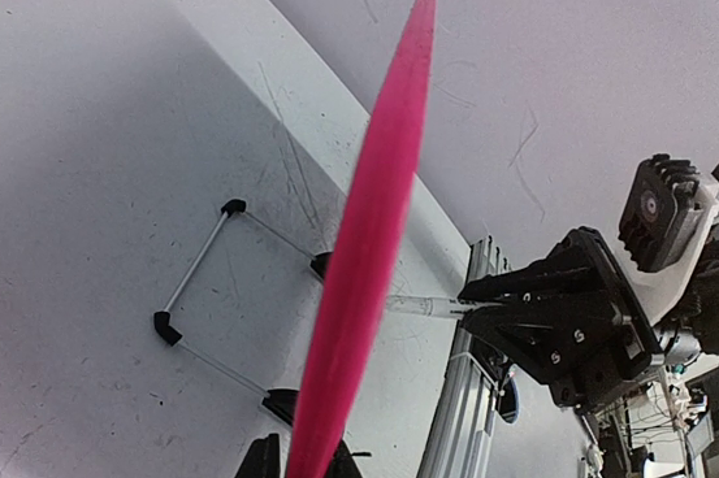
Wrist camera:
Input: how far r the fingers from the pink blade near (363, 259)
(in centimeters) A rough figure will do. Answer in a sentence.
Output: The distance separating the pink blade near (363, 259) from the fingertips is 7 centimeters.
